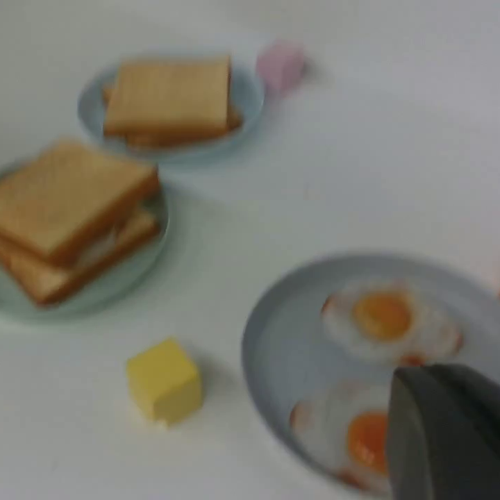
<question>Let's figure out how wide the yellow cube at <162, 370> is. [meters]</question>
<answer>~0.044 meters.</answer>
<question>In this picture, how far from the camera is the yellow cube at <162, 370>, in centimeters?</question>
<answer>~37.8 centimeters.</answer>
